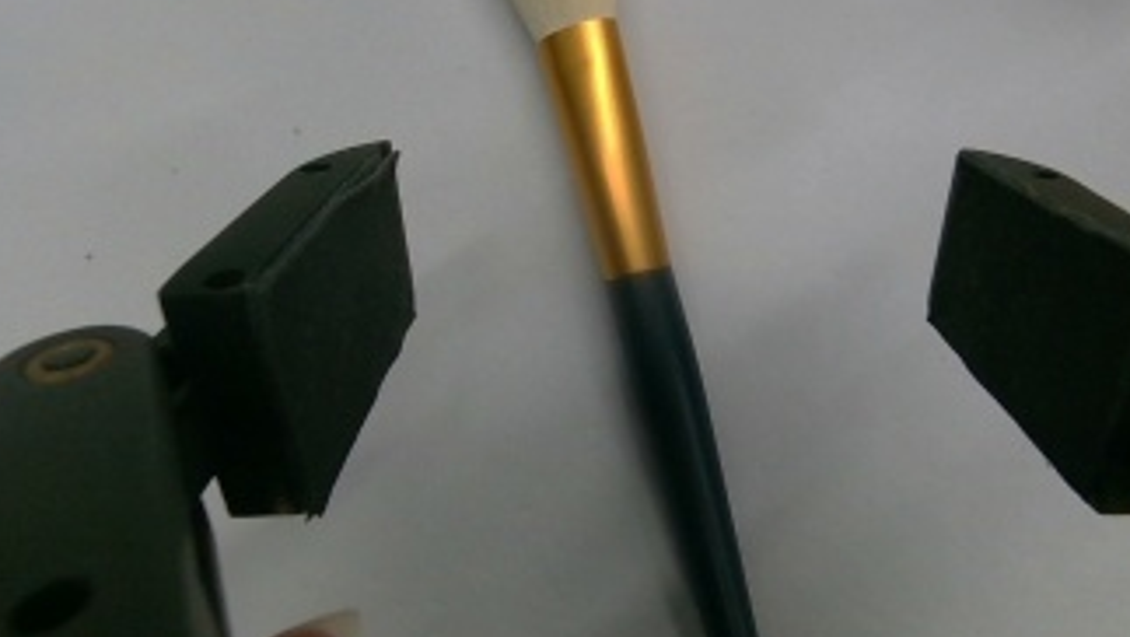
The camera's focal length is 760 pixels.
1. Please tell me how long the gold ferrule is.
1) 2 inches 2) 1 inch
1
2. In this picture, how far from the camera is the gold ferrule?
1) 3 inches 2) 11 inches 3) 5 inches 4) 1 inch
3
